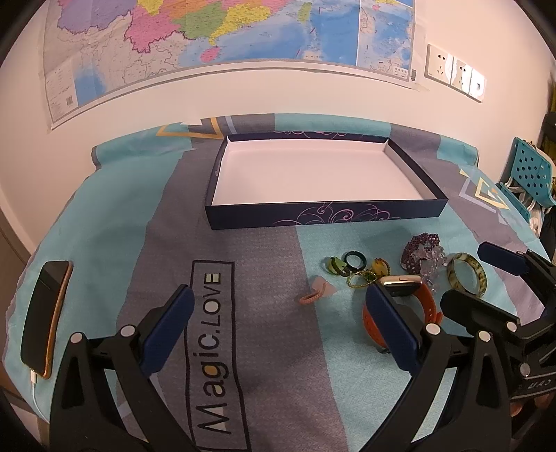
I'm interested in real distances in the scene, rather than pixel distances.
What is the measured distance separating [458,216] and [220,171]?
36.4 centimetres

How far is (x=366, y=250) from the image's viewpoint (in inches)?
7.84

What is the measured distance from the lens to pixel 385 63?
0.30m

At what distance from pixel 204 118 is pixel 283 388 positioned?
439 mm

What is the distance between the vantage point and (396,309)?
75 millimetres

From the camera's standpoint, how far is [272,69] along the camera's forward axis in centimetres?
32.0

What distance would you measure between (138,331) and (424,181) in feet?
1.16

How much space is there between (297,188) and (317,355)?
19.3cm

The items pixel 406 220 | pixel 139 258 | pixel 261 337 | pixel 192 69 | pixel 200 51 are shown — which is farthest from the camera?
pixel 192 69

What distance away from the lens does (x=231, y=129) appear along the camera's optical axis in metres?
0.37

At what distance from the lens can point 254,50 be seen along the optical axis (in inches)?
11.38

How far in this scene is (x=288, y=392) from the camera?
110mm

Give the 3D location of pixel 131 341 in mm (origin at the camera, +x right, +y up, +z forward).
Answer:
(-54, -42, 55)

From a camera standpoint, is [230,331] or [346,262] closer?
[230,331]

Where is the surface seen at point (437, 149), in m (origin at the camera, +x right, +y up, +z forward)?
(0.410, 0.195, 0.417)

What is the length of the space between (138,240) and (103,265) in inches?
2.07

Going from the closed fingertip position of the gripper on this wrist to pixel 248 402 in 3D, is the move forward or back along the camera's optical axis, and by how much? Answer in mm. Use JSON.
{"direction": "back", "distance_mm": 27}

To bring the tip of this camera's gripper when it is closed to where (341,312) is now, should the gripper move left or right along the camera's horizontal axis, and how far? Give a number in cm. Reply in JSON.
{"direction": "right", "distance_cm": 5.0}

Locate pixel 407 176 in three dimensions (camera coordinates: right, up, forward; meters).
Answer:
(0.211, 0.080, 0.303)

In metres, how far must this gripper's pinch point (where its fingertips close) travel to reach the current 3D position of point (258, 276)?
0.05

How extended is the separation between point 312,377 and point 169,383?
0.10m

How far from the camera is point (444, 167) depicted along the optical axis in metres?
0.35

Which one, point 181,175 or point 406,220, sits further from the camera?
point 181,175

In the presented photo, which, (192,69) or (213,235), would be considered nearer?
(213,235)

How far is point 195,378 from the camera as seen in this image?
0.11 metres

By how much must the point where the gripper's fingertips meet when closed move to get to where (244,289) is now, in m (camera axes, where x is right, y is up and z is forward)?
(-0.029, -0.019, 0.038)

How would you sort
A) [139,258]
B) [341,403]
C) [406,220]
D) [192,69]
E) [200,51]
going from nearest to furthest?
[341,403] < [139,258] < [406,220] < [200,51] < [192,69]
